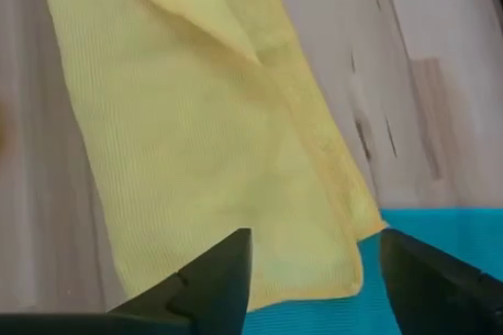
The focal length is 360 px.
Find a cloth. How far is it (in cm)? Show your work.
Position in the image: (219, 155)
Edge pixels: (91, 166), (324, 103)
Span in pixels = √((324 − 91)² + (166 − 103)²) = 241 px
Physical span ≈ 15.5 cm
Depth = focal length × physical span / span in pixels = 360 × 15.5 / 241 = 23.2 cm
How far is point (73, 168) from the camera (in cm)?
21.2
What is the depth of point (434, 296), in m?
0.074
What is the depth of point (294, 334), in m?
0.212
